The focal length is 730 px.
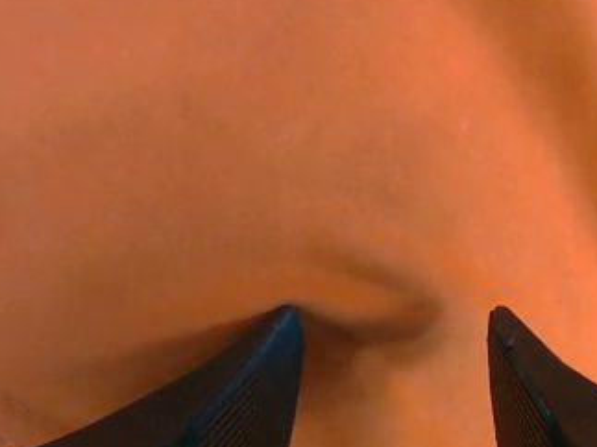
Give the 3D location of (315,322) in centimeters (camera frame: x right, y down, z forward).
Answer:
(0.4, 2.0, 14.9)

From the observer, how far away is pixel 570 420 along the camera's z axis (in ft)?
0.270

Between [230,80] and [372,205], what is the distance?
3.6cm

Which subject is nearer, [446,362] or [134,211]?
[134,211]

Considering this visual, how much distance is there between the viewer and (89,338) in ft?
0.456

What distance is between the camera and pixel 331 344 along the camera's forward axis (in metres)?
0.152

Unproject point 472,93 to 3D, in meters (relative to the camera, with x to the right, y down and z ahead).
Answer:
(0.036, -0.027, 0.148)

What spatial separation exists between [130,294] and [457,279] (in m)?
0.066

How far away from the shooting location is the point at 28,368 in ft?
0.451

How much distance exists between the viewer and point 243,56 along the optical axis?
0.441 ft

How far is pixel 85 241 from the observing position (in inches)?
5.28

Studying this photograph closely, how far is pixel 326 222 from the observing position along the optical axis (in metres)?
0.142

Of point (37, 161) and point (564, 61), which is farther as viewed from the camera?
point (564, 61)

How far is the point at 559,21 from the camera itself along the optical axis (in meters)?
0.145

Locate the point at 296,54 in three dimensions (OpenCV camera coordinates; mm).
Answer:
(0, -31, 137)

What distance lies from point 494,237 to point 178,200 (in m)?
0.067

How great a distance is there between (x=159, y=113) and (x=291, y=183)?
0.087 ft

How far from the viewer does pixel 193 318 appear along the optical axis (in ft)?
0.470

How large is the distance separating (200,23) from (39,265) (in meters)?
0.050

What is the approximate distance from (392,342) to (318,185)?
0.127ft

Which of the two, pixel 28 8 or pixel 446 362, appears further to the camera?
pixel 446 362
